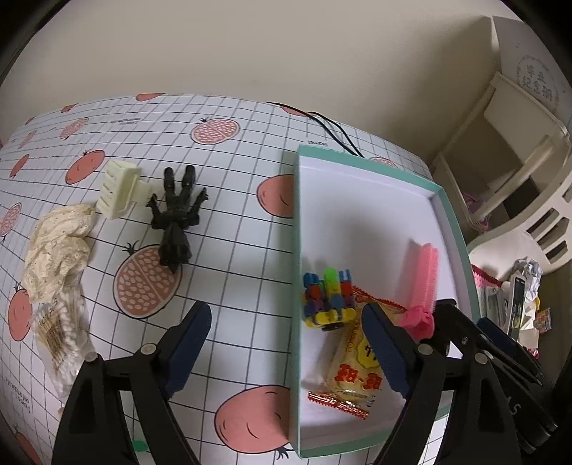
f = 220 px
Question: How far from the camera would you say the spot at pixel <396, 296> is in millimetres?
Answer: Looking through the camera, the spot at pixel <396, 296> is about 198 millimetres away.

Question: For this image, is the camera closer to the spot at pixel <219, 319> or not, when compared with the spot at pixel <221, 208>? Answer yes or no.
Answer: yes

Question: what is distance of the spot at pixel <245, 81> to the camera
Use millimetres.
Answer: The depth of the spot at pixel <245, 81> is 341 millimetres.

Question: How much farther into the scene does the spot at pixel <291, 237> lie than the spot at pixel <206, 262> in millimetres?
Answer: With the spot at pixel <206, 262> set to zero depth, the spot at pixel <291, 237> sits at 29 millimetres.

